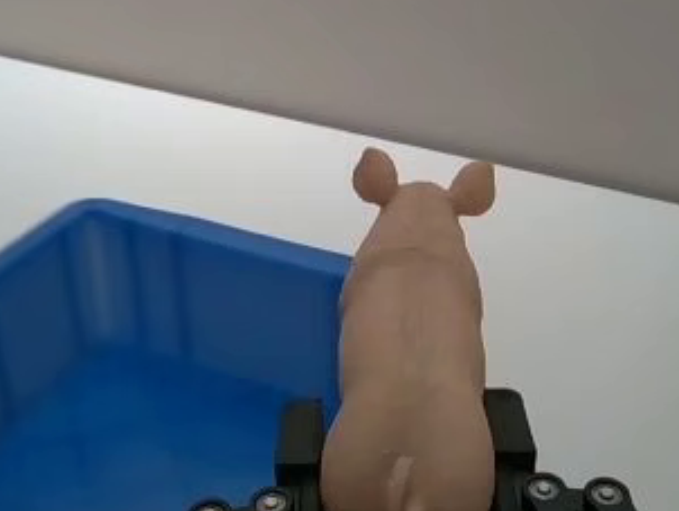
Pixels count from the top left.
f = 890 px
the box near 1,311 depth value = 34.8 cm.
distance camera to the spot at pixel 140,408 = 37.6 cm.
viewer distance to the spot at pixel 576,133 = 55.0 cm.
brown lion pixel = Brown lion not visible.
